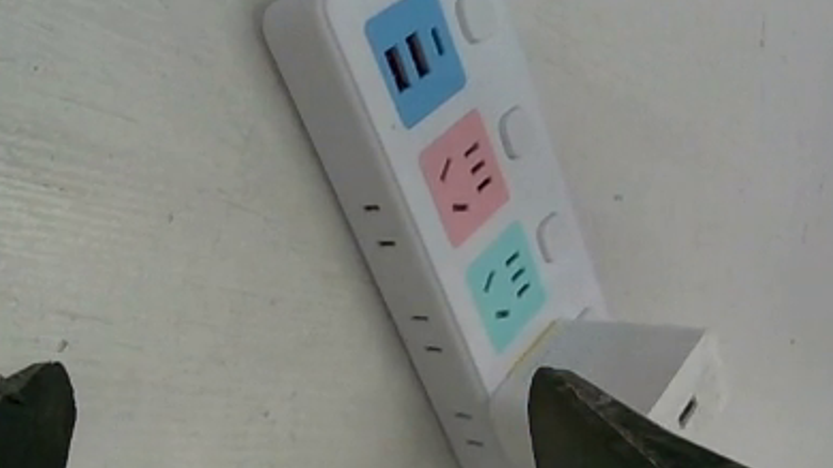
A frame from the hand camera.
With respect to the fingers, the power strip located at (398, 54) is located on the right.
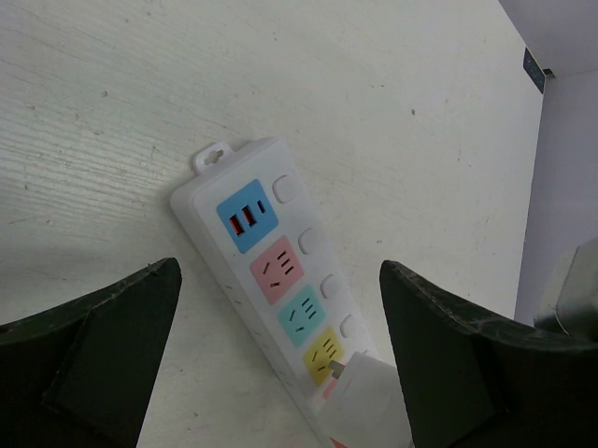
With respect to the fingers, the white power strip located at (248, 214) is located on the left.
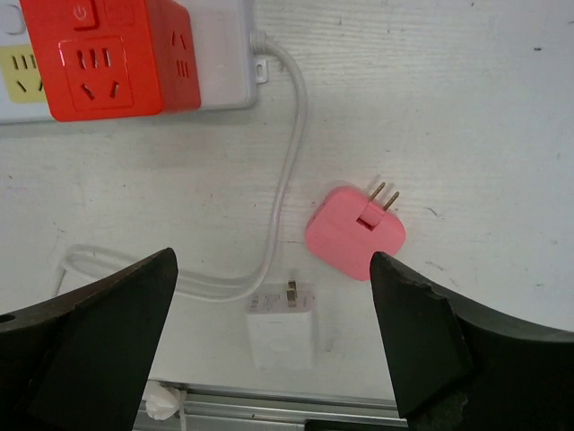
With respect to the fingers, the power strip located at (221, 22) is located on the left.
